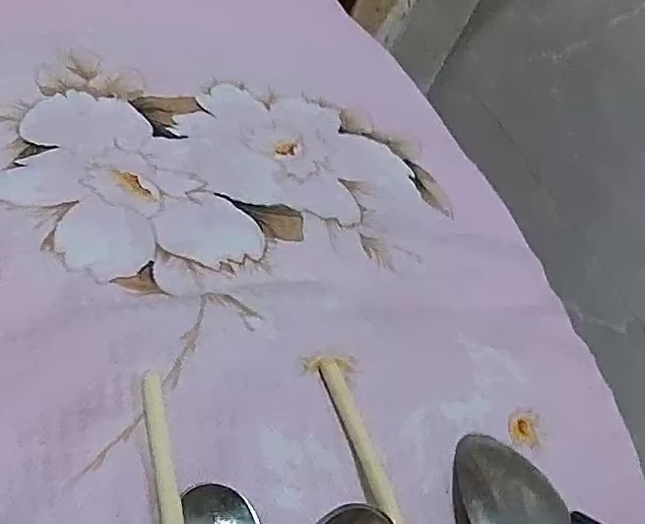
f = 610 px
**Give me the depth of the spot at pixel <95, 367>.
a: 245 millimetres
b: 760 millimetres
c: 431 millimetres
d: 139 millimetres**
d: 139 millimetres

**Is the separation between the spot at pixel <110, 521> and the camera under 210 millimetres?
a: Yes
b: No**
a: Yes

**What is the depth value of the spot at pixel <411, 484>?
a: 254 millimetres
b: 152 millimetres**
b: 152 millimetres

